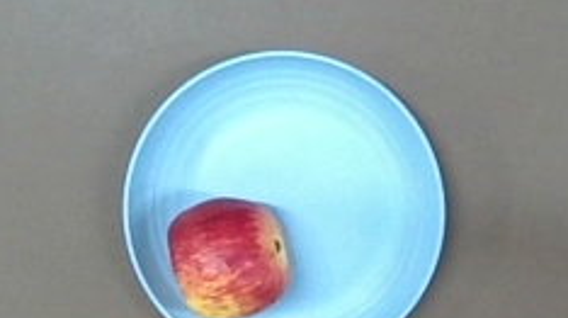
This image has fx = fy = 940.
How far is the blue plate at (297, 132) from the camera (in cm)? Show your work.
Physical size ≈ 20.0 cm
Opposite edges: (125, 211), (445, 211)
Apparent size = 445 − 125 = 320 px
Distance = focal length × physical size / apparent size = 940 × 20.0 / 320 = 58.8 cm
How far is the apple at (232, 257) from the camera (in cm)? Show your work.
Physical size ≈ 6.7 cm
Opposite edges: (174, 267), (287, 248)
Apparent size = √((287 − 174)² + (267 − 248)²) = 115 px
Distance = focal length × physical size / apparent size = 940 × 6.7 / 115 = 54.8 cm
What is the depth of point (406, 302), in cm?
59.9
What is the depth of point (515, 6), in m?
0.583
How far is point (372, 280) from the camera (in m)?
0.607
